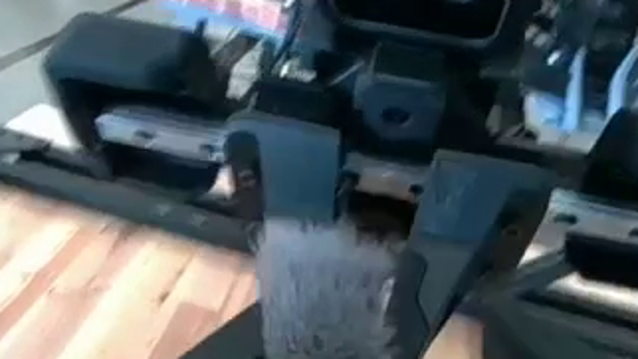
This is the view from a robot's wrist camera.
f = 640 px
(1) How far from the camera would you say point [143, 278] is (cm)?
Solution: 55.6 cm
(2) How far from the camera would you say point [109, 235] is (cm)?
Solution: 60.1 cm
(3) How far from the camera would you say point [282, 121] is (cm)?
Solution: 15.8 cm
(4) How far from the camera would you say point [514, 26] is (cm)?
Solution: 15.4 cm
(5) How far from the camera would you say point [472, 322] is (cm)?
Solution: 60.7 cm
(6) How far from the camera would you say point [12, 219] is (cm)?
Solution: 58.9 cm
